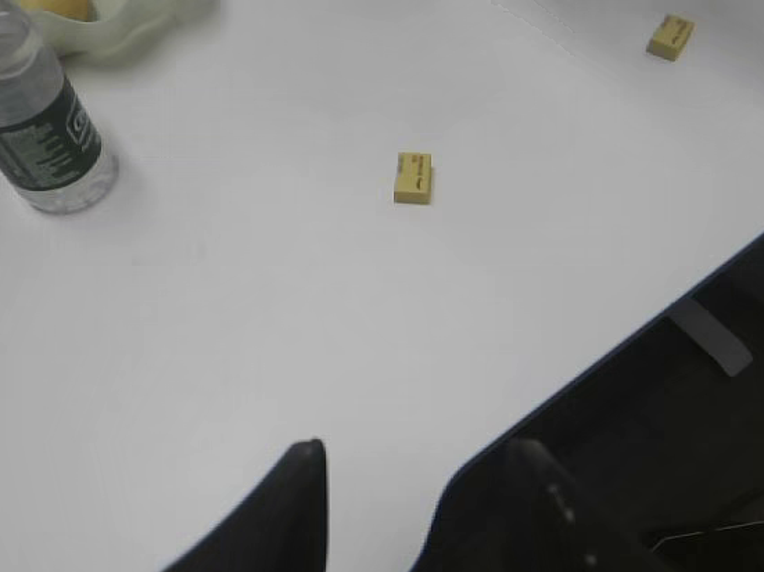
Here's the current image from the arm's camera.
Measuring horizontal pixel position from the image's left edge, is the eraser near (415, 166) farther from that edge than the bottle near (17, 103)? Yes.
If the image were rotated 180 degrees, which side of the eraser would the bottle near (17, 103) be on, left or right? Right.
